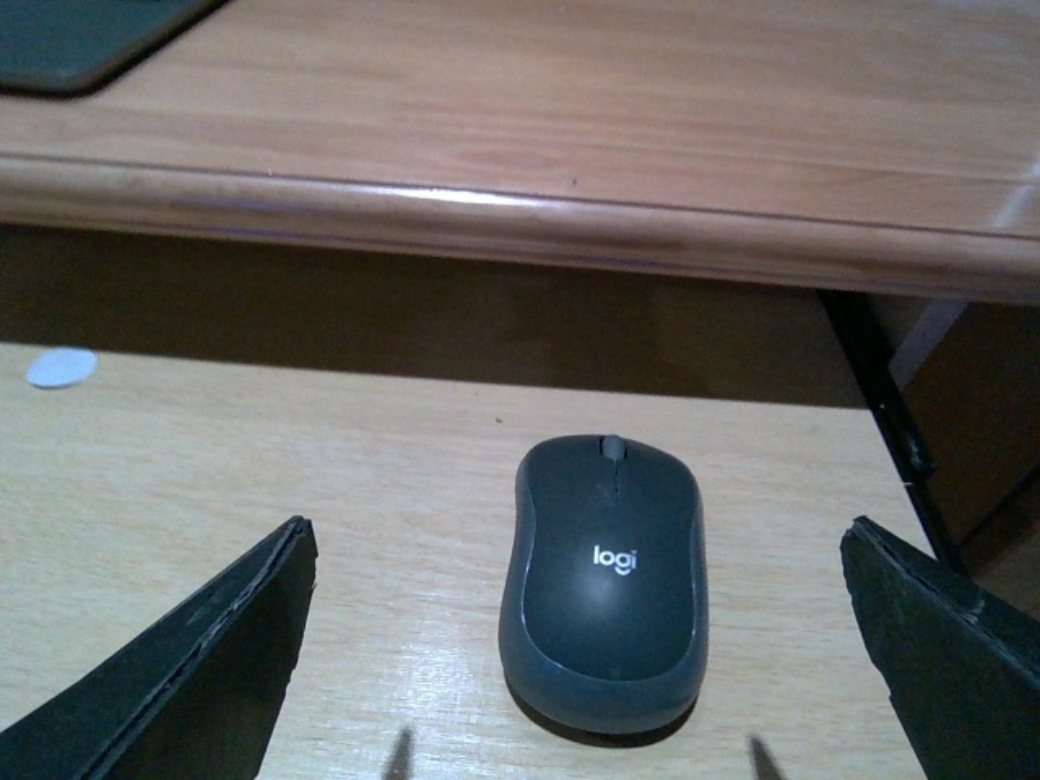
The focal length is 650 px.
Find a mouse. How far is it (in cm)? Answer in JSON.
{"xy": [605, 587], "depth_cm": 16.6}
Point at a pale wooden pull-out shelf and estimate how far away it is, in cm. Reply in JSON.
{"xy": [242, 472], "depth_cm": 22.5}
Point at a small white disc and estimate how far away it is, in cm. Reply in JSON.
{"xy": [62, 371], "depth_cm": 24.9}
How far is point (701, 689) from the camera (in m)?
0.178
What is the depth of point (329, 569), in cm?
19.9
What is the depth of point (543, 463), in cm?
20.3
